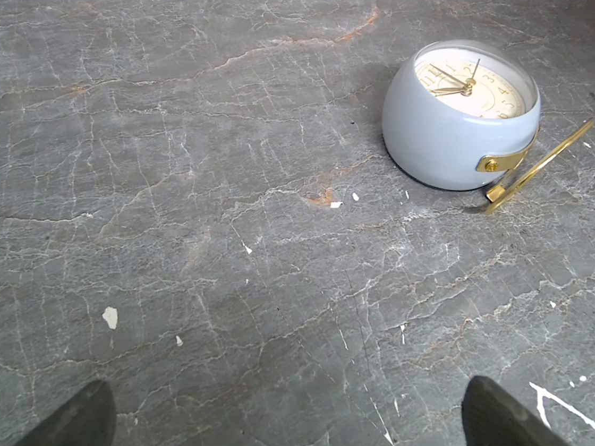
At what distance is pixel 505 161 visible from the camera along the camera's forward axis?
0.641ft

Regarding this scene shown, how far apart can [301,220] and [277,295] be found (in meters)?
0.044

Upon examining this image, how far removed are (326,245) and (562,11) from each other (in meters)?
0.382

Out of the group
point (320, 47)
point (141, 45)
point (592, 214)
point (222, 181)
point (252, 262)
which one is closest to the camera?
point (252, 262)

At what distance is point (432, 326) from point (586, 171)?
17.1 centimetres

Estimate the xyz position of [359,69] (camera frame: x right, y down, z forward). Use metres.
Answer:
(0.050, -0.116, 0.281)

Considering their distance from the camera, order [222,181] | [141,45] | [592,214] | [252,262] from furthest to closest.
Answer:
[141,45] → [592,214] → [222,181] → [252,262]

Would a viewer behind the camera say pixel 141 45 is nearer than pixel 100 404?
No

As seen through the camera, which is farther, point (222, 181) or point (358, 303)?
point (222, 181)

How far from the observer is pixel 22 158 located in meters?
0.205

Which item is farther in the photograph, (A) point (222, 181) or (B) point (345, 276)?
(A) point (222, 181)

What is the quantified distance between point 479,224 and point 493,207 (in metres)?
0.015

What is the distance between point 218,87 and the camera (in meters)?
0.253

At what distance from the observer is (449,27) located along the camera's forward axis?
328mm

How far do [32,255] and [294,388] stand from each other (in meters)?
0.143

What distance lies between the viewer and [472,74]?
0.212m

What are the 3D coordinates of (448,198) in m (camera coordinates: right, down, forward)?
(0.094, -0.015, 0.226)

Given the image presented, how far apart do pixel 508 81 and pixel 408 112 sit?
6.5 cm

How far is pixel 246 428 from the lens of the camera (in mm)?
154

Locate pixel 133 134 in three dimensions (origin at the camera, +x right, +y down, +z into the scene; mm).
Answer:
(-105, -54, 223)

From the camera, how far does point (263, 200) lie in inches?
8.26

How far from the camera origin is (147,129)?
226mm

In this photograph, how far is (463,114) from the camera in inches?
7.34
